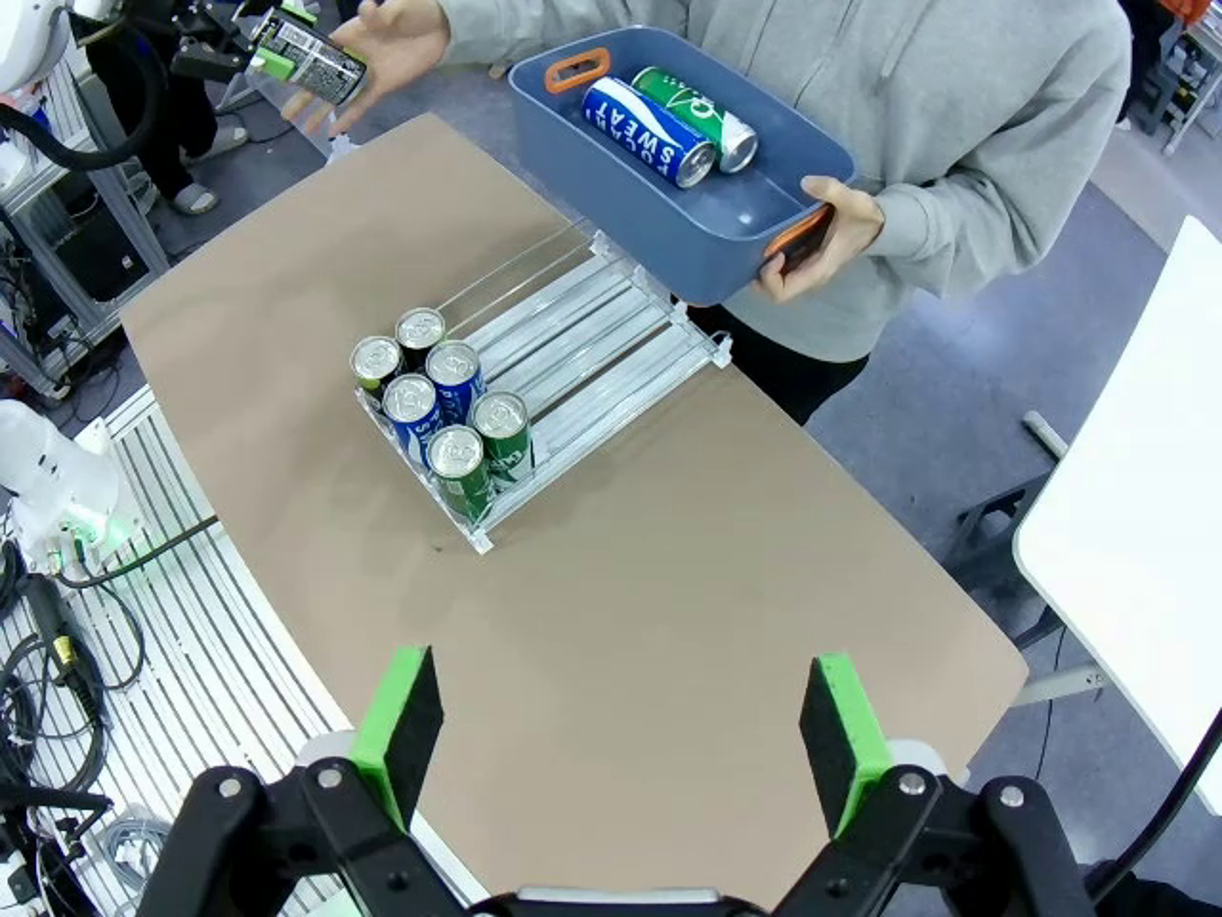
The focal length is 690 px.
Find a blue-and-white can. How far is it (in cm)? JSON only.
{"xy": [451, 363], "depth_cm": 64.0}
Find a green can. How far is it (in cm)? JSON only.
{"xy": [455, 449], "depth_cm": 60.7}
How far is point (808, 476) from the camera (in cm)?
76.7
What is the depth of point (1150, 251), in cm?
228.8
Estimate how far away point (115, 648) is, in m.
0.764
